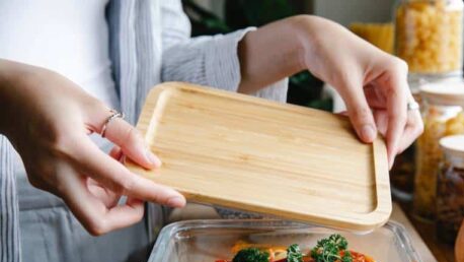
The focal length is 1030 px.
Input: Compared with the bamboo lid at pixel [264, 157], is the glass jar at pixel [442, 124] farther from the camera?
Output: Yes.
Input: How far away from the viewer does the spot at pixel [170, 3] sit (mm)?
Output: Approximately 1080 mm.
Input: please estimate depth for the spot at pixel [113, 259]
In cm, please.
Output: Approximately 100.3 cm.
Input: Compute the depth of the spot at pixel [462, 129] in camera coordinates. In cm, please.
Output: Approximately 106.4 cm.
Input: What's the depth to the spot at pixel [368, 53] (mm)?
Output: Approximately 901 mm.
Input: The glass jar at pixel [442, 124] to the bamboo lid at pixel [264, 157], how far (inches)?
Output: Approximately 11.6 in.
